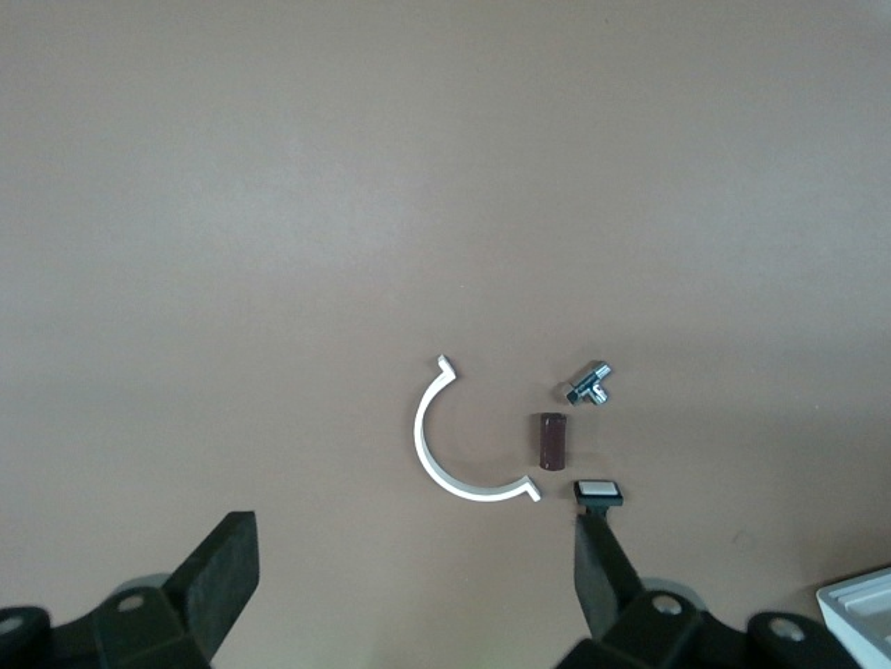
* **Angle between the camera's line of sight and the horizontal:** 82°
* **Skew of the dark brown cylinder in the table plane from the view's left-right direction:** 89°
